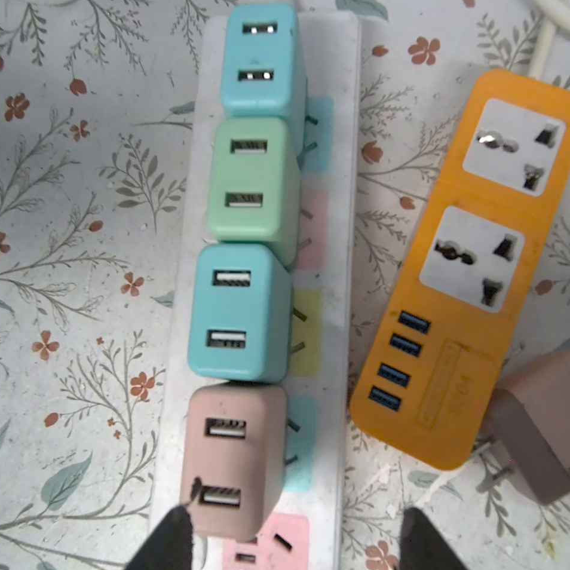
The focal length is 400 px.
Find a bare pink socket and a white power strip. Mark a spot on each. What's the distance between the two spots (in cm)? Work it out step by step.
Bare pink socket: pixel (264, 565), depth ~ 15.7 cm
White power strip: pixel (336, 298), depth ~ 17.1 cm
Gap in the image plane ~ 10.1 cm
Depth gap = 17.1 - 15.7 = 1.4 cm
Total distance = sqrt(gap in the image plane**2 + depth gap**2) = sqrt(10.1**2 + 1.4**2) = 10.2 cm
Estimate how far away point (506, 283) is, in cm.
16.4
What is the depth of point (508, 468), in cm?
16.7
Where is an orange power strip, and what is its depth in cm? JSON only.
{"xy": [468, 260], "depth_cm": 17.2}
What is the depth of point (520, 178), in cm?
17.0
